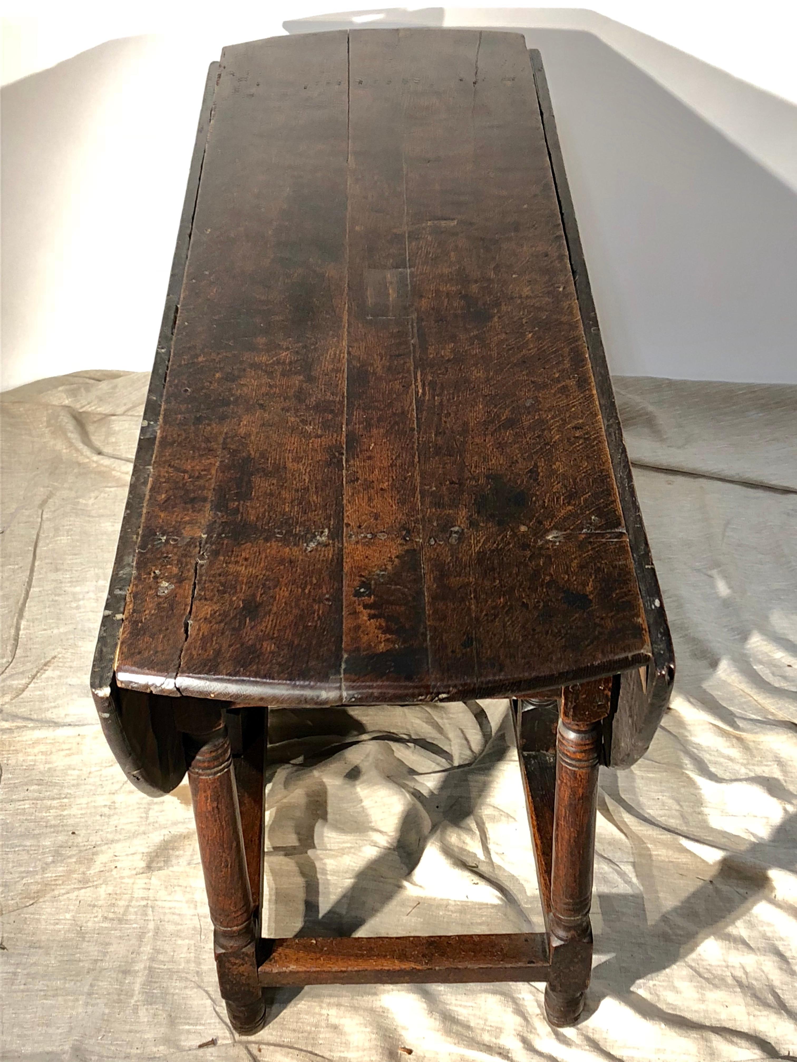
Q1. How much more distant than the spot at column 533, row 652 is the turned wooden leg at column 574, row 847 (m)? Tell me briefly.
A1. 0.30 m.

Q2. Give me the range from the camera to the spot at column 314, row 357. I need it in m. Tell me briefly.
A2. Maybe 1.95 m.

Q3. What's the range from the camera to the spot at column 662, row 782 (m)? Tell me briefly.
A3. Its depth is about 2.39 m.

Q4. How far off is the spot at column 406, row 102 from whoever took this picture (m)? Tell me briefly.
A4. About 2.47 m.

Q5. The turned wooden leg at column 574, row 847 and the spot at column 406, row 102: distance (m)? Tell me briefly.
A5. The distance is about 1.18 m.

